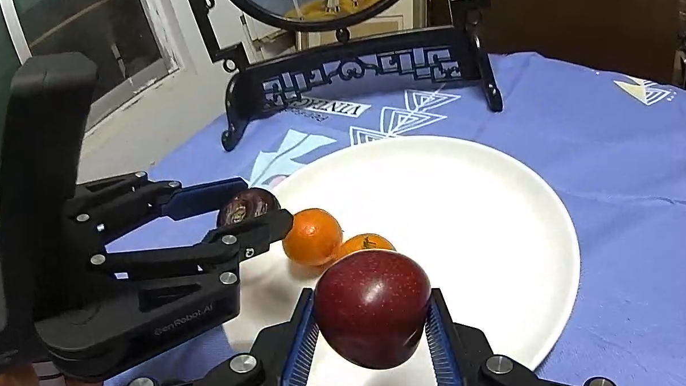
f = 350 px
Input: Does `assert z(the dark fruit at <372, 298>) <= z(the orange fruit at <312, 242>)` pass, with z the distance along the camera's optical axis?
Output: yes
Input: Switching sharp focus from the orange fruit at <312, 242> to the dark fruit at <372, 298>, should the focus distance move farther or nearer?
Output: nearer
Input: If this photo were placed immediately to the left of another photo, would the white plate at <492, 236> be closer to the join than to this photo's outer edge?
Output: yes
